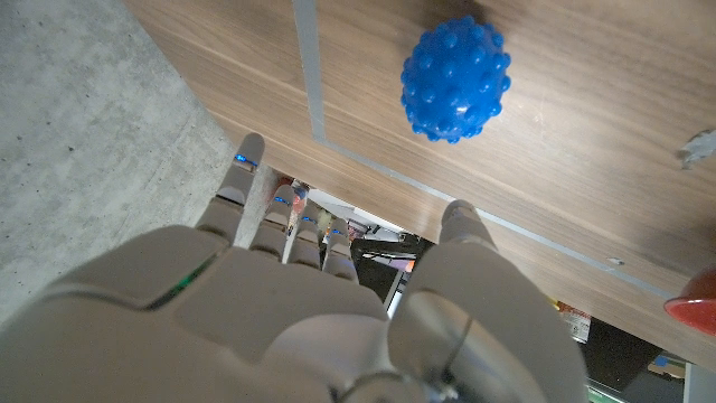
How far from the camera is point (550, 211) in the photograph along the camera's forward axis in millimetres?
275

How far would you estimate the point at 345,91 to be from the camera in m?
0.24

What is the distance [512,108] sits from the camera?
0.589ft

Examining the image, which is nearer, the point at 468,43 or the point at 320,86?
the point at 468,43

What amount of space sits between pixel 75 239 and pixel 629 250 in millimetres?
667

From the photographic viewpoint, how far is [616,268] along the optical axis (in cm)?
32.7

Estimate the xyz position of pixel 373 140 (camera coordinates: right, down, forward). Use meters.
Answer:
(0.024, -0.075, 0.299)

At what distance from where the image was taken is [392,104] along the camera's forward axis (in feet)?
0.75

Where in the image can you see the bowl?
(697, 310)

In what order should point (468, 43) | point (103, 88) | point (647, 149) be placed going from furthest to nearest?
point (103, 88)
point (647, 149)
point (468, 43)

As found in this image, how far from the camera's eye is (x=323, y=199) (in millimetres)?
920

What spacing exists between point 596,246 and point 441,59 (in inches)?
12.88

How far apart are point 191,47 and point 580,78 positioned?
35.9 centimetres

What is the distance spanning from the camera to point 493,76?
4.78 inches

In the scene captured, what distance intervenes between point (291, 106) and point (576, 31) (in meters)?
0.26

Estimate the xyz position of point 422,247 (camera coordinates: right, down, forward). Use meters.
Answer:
(0.185, 0.100, 0.660)

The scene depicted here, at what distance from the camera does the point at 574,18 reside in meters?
0.12

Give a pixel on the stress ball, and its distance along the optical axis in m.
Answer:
(455,77), 0.121 m

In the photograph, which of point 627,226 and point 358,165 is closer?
point 627,226
